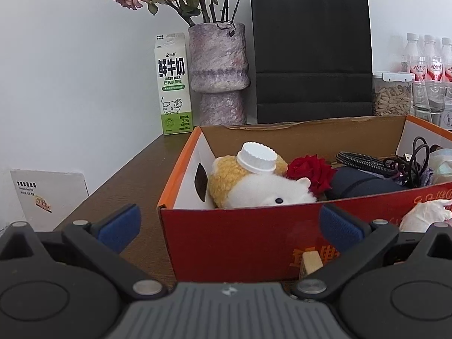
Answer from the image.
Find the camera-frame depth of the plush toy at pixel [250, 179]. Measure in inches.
around 10.3 in

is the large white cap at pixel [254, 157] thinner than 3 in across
yes

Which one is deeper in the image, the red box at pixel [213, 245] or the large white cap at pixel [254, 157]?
the large white cap

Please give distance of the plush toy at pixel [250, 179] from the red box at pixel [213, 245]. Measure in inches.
around 3.7 in

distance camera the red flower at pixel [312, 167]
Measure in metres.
around 0.281 m

